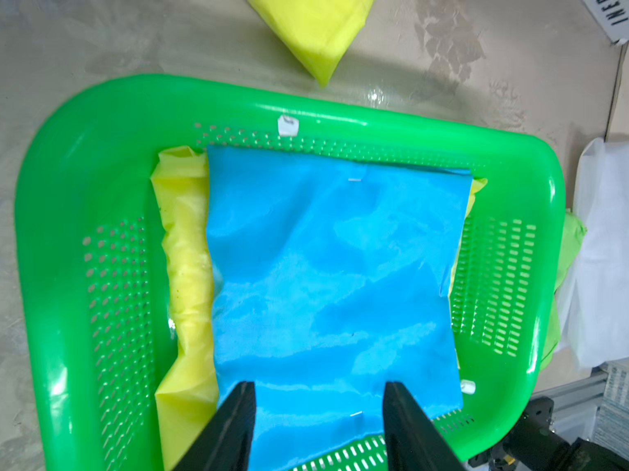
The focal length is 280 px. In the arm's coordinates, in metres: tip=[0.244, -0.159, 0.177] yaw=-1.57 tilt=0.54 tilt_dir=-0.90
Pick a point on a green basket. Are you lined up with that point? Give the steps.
Green basket: pixel (86, 214)
Going straight down, the gripper lands at: (259, 296)
Gap right in the image ≈ -0.082 m
Gap up in the image ≈ 0.057 m
Image right, in the arm's axes = (cos(yaw), sin(yaw)) = (cos(-1.57), sin(-1.57)) = (0.001, -1.000)
Image up, in the arm's axes = (-sin(yaw), cos(yaw)) = (1.000, 0.001)
Move = gap right × image right + gap up × image up = -0.082 × (0.001, -1.000) + 0.057 × (1.000, 0.001) = (0.057, 0.082) m
Target = tip + move = (0.244, -0.159) + (0.057, 0.082) = (0.301, -0.077) m
Length of the move = √(0.057² + 0.082²) = 0.100 m
Lined up (within 0.02 m)? 0.100 ≥ 0.02, so no
